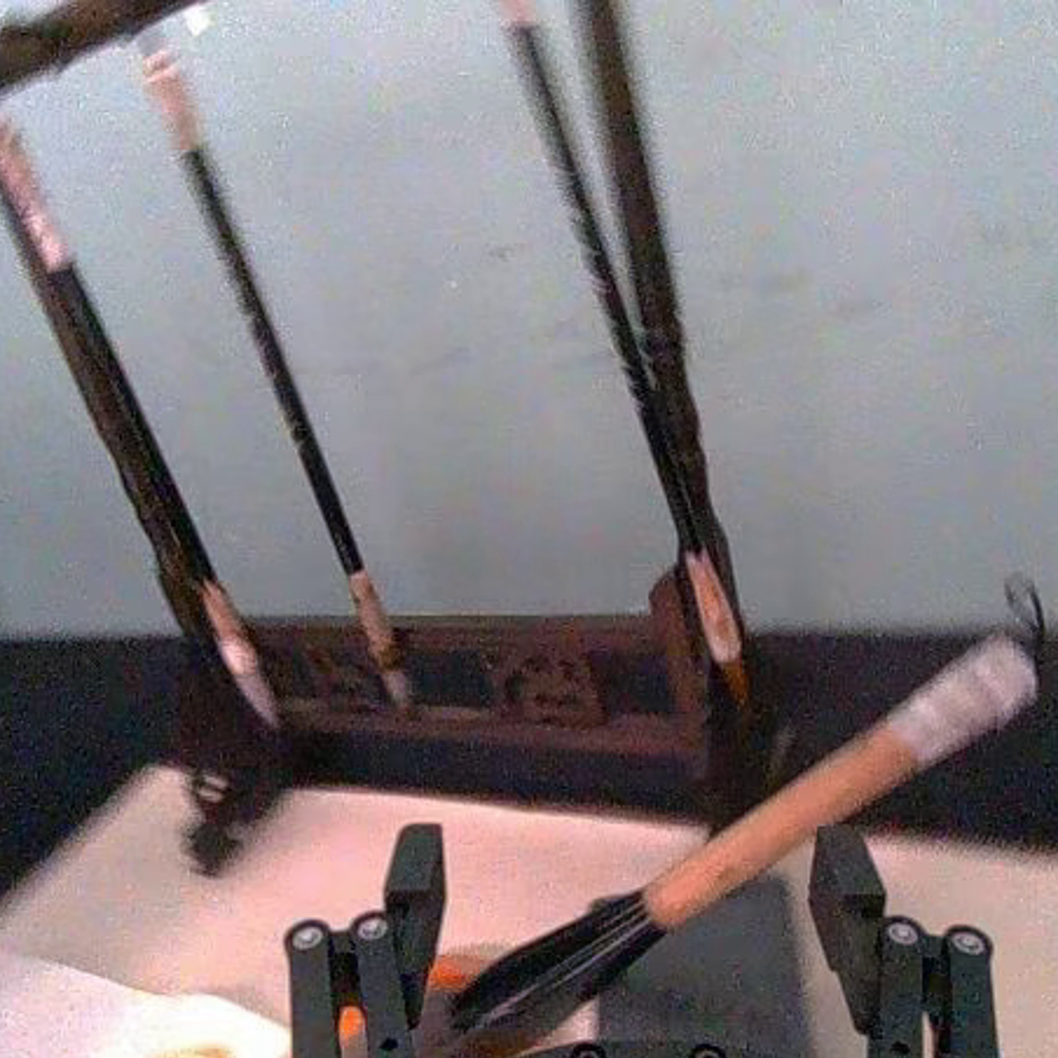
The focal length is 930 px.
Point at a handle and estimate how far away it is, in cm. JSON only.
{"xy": [984, 689], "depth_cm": 20.7}
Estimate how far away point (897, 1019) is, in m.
0.124
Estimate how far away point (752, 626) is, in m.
0.504
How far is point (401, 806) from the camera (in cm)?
43.6
